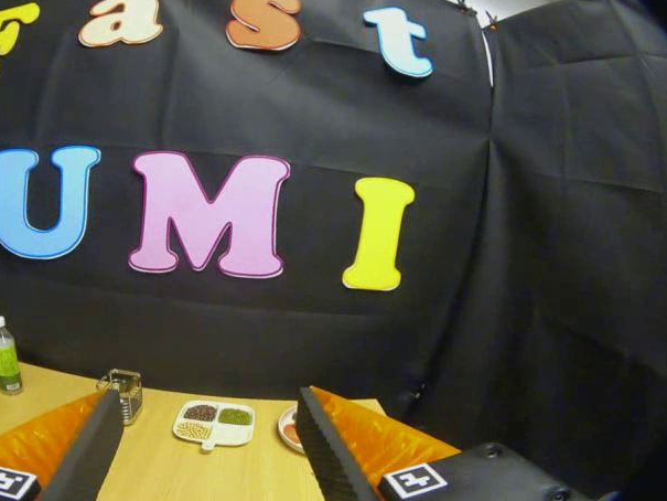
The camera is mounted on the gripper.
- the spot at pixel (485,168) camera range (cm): 98.1
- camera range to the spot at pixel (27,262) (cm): 65.0
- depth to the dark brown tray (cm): Not visible.
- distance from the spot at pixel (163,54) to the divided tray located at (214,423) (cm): 97.4
